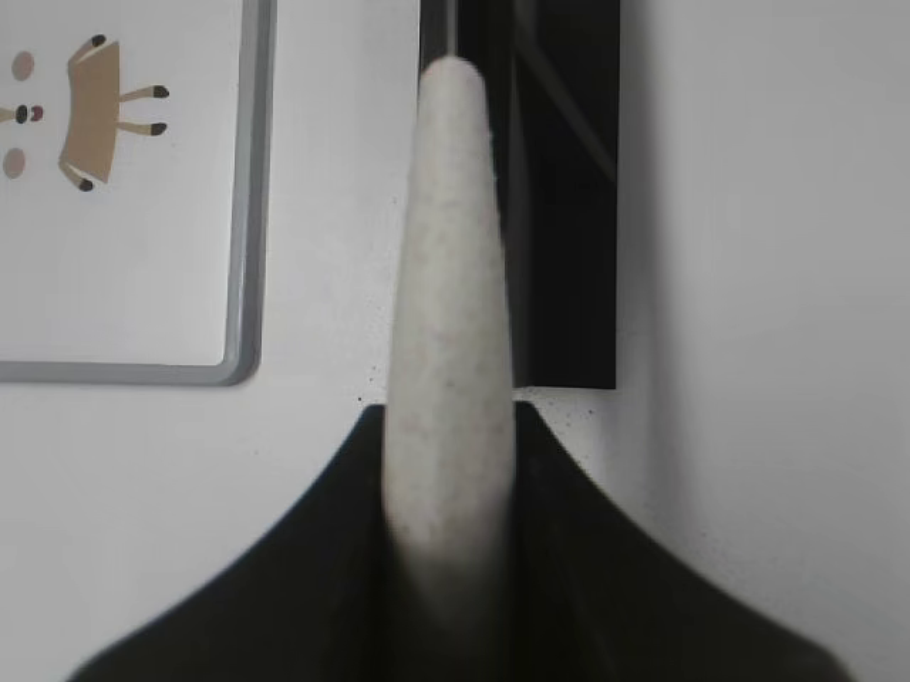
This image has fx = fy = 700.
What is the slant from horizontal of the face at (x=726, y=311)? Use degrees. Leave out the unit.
0
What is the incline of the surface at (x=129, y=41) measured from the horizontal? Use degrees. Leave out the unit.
0
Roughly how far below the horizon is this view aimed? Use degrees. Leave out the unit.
80
